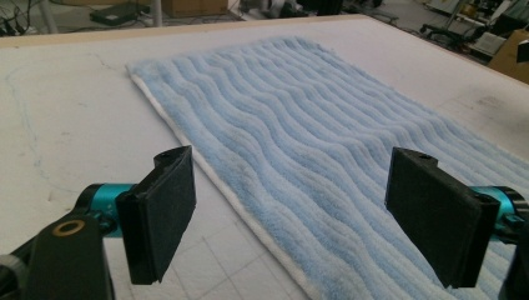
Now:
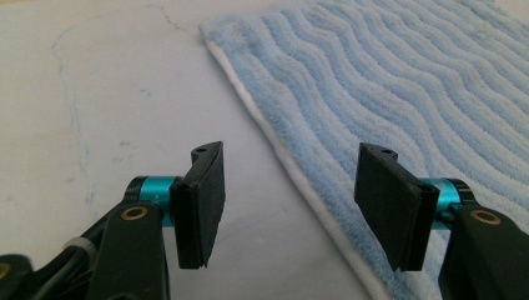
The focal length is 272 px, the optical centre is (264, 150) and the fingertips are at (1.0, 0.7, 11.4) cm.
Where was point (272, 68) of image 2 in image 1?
[177, 89]
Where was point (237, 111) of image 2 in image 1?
[150, 113]
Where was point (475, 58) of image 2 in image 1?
[317, 83]
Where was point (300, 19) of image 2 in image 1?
[201, 62]
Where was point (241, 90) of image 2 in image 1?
[153, 101]
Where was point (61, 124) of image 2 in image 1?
[14, 123]
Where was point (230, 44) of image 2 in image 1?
[147, 76]
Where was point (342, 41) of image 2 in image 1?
[227, 73]
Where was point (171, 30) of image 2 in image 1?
[104, 69]
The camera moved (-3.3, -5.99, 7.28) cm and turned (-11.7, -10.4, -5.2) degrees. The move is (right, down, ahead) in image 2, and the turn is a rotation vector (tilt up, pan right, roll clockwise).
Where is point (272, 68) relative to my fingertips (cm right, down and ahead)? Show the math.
Same point in image 1: (177, 89)
Lens distortion: small
Corrected for the turn = (177, 89) rotated by (11.7, 10.4, 5.2) degrees = (233, 25)
Disparity in y = 25 - 68 = -43 px
Pixels from centre = 25 - 150 = -125 px
Depth = (focal length * move down - pixels from centre * move ahead) / disparity = (272 * (-5.99) - (-125) * 7.28) / (-43) = (-1629.28 - (-910)) / (-43) = -719.28 / (-43) = 16.7 cm
Right of the camera = (x - centre x) * depth / focal length = (272 - 264) * 16.7 / 272 = 0.5 cm
Down from the camera = (y - centre y) * depth / focal length = (68 - 150) * 16.7 / 272 = -5.0 cm
Offset = (right, down, depth) - fingertips = (0.5, -5.0, 16.7) - (1.0, 0.7, 11.4) = (-0.5, -5.7, 5.3) cm
Would the fingertips close on that exact spot? no
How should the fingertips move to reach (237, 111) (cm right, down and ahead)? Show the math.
Same point in image 1: (150, 113)
Lens distortion: small
Corrected for the turn = (150, 113) rotated by (11.7, 10.4, 5.2) degrees = (206, 50)
Disparity in y = 50 - 111 = -61 px
Pixels from centre = 50 - 150 = -100 px
Depth = (focal length * move down - pixels from centre * move ahead) / disparity = (272 * (-5.99) - (-100) * 7.28) / (-61) = (-1629.28 - (-728)) / (-61) = -901.28 / (-61) = 14.8 cm
Right of the camera = (x - centre x) * depth / focal length = (237 - 264) * 14.8 / 272 = -1.5 cm
Down from the camera = (y - centre y) * depth / focal length = (111 - 150) * 14.8 / 272 = -2.1 cm
Offset = (right, down, depth) - fingertips = (-1.5, -2.1, 14.8) - (1.0, 0.7, 11.4) = (-2.5, -2.8, 3.4) cm
Would the fingertips close on that exact spot? no
